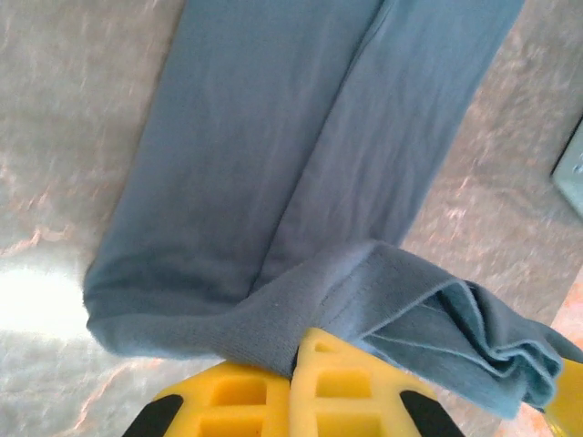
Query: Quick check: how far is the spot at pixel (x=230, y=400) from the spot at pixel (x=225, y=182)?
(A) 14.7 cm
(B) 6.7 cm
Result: (A) 14.7 cm
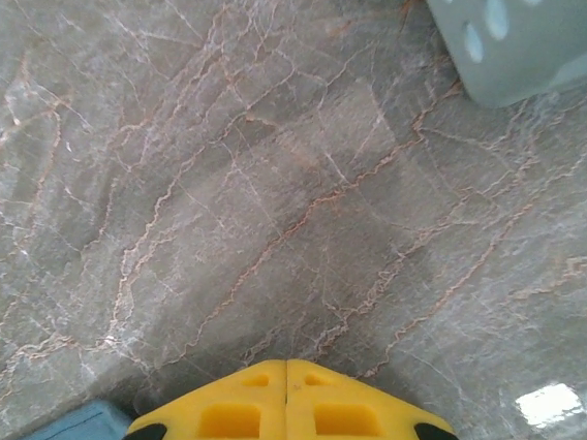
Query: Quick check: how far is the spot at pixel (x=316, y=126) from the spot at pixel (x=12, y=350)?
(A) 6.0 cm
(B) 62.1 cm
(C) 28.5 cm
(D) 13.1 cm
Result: (D) 13.1 cm
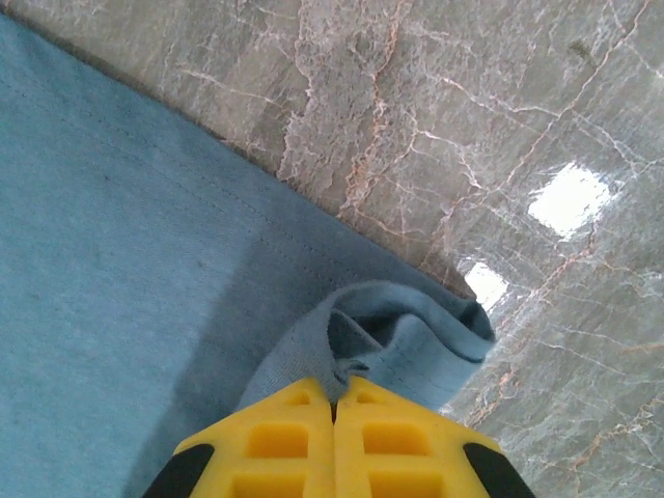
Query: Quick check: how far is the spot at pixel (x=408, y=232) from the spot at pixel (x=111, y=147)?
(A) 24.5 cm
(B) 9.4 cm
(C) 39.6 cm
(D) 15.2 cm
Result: (B) 9.4 cm
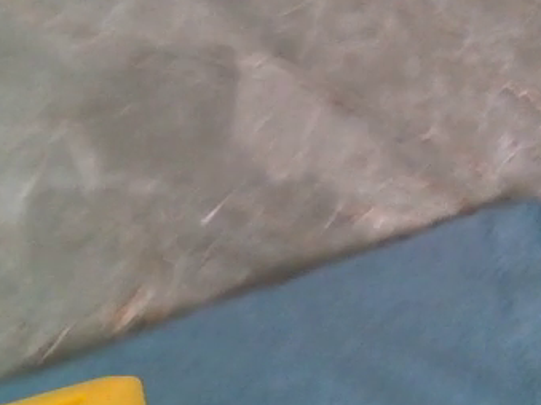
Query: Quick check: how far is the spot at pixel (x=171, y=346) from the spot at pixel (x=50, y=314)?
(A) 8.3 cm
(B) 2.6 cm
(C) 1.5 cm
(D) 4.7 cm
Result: (B) 2.6 cm
